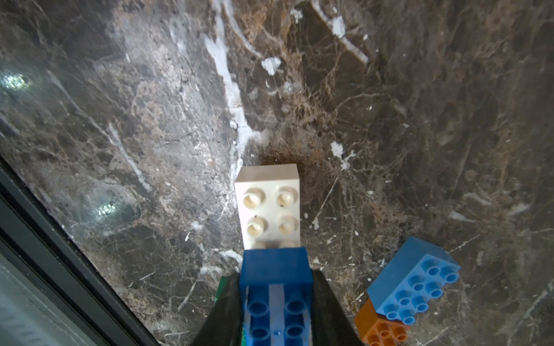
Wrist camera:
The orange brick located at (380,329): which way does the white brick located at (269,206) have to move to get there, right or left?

right

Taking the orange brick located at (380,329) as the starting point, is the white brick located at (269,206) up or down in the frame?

up

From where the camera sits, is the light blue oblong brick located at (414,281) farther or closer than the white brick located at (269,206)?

farther

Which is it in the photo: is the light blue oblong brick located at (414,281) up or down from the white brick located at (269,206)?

down

